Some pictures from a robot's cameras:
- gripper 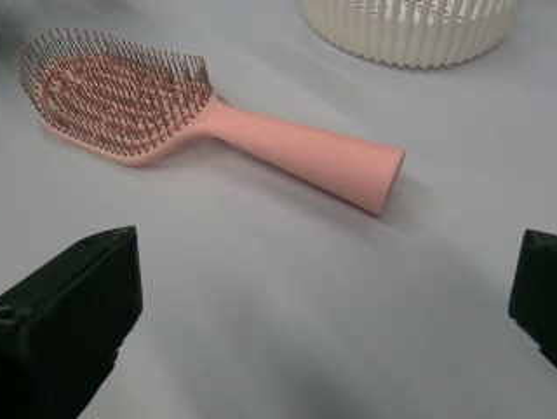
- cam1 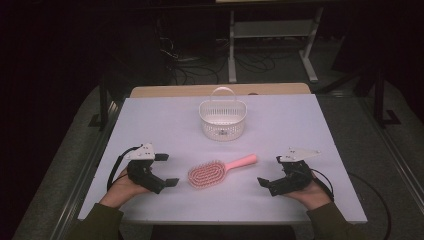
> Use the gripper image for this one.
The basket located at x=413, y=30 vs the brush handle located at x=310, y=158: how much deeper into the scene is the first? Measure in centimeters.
4.1 cm.
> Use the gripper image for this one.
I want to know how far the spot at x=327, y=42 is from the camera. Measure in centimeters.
25.6 cm.
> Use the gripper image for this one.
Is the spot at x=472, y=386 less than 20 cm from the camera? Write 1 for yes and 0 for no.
1
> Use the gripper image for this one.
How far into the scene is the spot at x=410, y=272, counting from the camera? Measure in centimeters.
15.5 cm.
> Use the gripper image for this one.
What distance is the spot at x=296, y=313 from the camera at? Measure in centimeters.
15.1 cm.
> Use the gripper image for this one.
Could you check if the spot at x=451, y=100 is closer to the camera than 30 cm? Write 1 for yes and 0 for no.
1
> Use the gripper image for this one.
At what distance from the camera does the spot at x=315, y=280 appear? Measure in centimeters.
15.9 cm.
